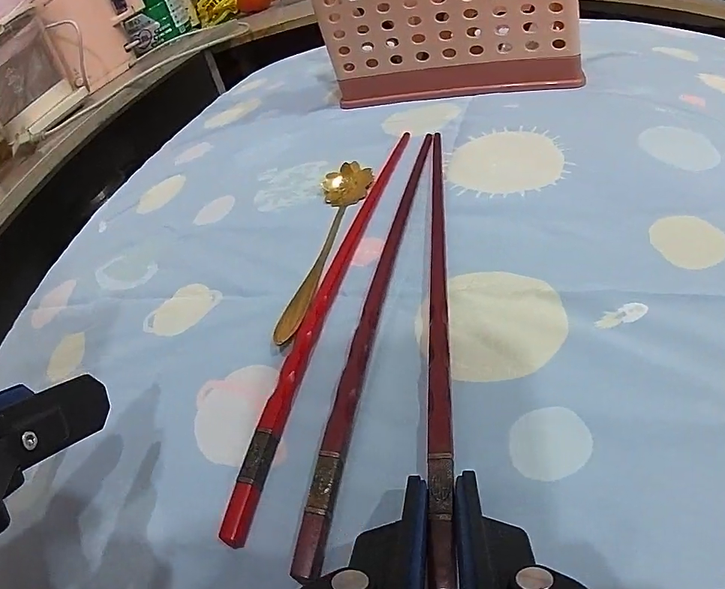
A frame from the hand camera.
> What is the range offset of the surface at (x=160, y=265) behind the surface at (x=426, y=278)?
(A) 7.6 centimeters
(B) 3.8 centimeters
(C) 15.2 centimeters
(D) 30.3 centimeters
A
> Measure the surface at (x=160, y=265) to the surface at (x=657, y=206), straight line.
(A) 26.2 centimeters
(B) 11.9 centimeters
A
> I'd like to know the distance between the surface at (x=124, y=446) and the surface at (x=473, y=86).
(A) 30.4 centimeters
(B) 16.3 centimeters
A
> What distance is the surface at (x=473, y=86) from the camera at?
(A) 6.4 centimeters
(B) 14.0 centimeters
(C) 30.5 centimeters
C
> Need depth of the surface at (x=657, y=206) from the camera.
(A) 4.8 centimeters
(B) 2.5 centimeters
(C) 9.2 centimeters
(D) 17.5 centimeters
D
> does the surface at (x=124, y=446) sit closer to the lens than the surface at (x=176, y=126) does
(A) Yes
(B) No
A
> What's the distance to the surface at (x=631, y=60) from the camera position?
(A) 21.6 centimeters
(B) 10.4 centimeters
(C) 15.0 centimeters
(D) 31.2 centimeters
D
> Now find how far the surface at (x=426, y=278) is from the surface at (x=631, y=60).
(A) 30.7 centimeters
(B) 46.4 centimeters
A
